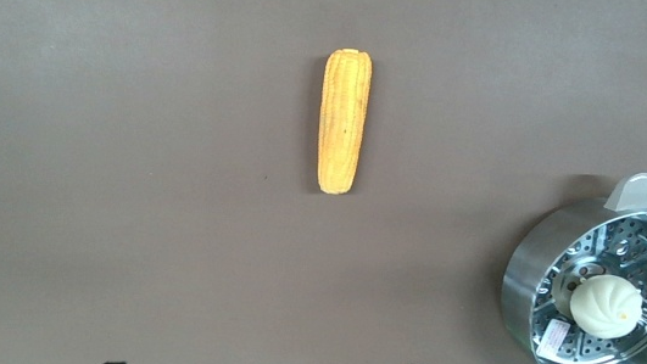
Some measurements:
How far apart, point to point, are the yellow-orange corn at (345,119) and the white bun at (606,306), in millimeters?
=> 388 mm.
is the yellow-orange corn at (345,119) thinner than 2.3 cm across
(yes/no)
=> No.
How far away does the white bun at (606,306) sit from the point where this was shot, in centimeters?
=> 56.1 cm.
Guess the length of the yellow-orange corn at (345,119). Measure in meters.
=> 0.157 m.
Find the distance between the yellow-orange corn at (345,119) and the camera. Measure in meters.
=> 0.504 m.
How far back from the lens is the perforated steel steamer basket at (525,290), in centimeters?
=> 54.3 cm.
